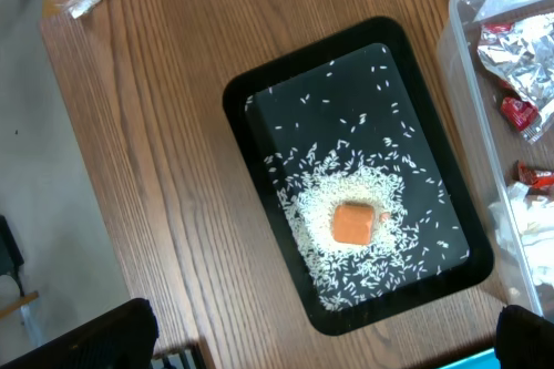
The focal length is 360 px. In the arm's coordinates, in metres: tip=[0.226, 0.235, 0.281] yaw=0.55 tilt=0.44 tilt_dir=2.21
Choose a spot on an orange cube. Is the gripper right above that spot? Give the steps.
Orange cube: at (352, 223)
Going straight down, the gripper lands at: (337, 221)
Error right in the picture ≈ 0.016 m
Error up in the picture ≈ -0.001 m
Picture right, in the arm's axes = (cos(yaw), sin(yaw)) = (cos(0.55), sin(0.55)) = (0.853, 0.523)
Picture up, in the arm's axes = (-sin(yaw), cos(yaw)) = (-0.523, 0.853)
Move = error right × picture right + error up × picture up = 0.016 × (0.853, 0.523) + (-0.001) × (-0.523, 0.853) = (0.014, 0.008) m
New position = tip + move = (0.226, 0.235) + (0.014, 0.008) = (0.240, 0.243) m
Distance to move = √(0.014² + 0.008²) = 0.016 m
Lined up (within 0.02 m)? 0.016 < 0.02, so yes
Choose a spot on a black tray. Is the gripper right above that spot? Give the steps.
Black tray: at (437, 290)
Going straight down, the gripper lands at: (337, 221)
Error right in the picture ≈ 0.103 m
Error up in the picture ≈ -0.073 m
Picture right, in the arm's axes = (cos(yaw), sin(yaw)) = (cos(0.55), sin(0.55)) = (0.853, 0.523)
Picture up, in the arm's axes = (-sin(yaw), cos(yaw)) = (-0.523, 0.853)
Move = error right × picture right + error up × picture up = 0.103 × (0.853, 0.523) + (-0.073) × (-0.523, 0.853) = (0.126, -0.008) m
New position = tip + move = (0.226, 0.235) + (0.126, -0.008) = (0.352, 0.227) m
Distance to move = √(0.126² + (-0.008)²) = 0.126 m
Lined up (within 0.02 m)? 0.126 ≥ 0.02, so no
